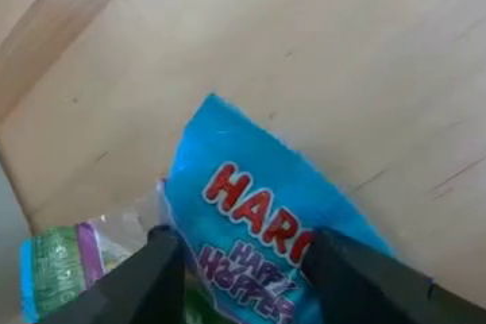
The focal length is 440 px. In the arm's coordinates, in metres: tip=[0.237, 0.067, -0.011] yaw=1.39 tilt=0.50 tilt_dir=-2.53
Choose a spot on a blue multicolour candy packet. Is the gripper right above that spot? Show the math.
Blue multicolour candy packet: pixel (269, 240)
Going straight down, the gripper lands at: (252, 246)
Error right in the picture ≈ 0.007 m
Error up in the picture ≈ 0.003 m
Picture right, in the arm's axes = (cos(yaw), sin(yaw)) = (cos(1.39), sin(1.39)) = (0.180, 0.984)
Picture up, in the arm's axes = (-sin(yaw), cos(yaw)) = (-0.984, 0.180)
Move = error right × picture right + error up × picture up = 0.007 × (0.180, 0.984) + 0.003 × (-0.984, 0.180) = (-0.002, 0.007) m
Target = tip + move = (0.237, 0.067) + (-0.002, 0.007) = (0.235, 0.074) m
Distance to move = √((-0.002)² + 0.007²) = 0.007 m
Lined up (within 0.02 m)? 0.007 < 0.02, so yes
